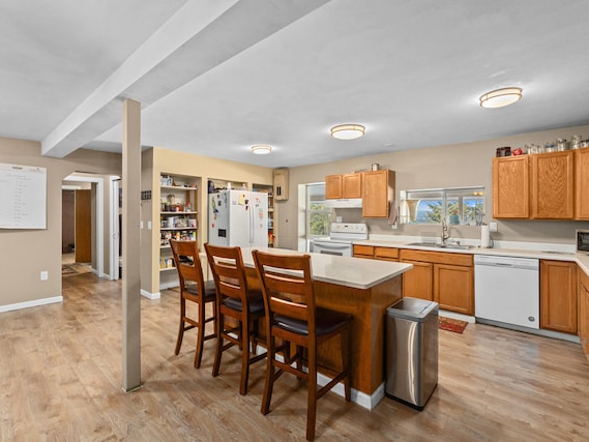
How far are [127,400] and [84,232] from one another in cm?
735

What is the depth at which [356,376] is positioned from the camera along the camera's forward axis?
2.12 metres

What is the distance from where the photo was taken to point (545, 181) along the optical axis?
139 inches

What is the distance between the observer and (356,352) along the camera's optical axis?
6.93 ft

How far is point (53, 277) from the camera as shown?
14.7 ft

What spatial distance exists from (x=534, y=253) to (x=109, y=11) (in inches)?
182

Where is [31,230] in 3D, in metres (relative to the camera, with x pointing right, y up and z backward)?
(-3.86, -0.14, -4.29)

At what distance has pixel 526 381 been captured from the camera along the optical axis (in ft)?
7.93

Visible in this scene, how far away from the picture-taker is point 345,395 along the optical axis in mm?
2127

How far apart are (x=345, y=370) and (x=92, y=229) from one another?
713 centimetres

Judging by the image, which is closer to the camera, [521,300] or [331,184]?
[521,300]

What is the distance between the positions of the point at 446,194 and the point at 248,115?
3.30m

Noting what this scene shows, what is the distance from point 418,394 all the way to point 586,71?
2706mm

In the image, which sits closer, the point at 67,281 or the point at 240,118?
the point at 240,118

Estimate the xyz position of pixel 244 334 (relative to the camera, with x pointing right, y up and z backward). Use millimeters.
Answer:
(-363, -830, -2145)

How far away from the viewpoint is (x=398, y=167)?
5.01 m

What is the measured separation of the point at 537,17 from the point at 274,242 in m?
5.73

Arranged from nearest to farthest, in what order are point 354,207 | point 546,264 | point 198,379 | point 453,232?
point 198,379, point 546,264, point 453,232, point 354,207

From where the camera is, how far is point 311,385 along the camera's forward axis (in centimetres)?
179

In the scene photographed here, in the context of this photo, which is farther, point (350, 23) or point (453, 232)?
point (453, 232)

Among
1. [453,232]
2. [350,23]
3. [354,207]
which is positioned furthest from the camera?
[354,207]

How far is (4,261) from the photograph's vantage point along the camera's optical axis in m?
4.09

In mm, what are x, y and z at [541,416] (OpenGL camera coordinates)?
(1658, -1311, -1989)
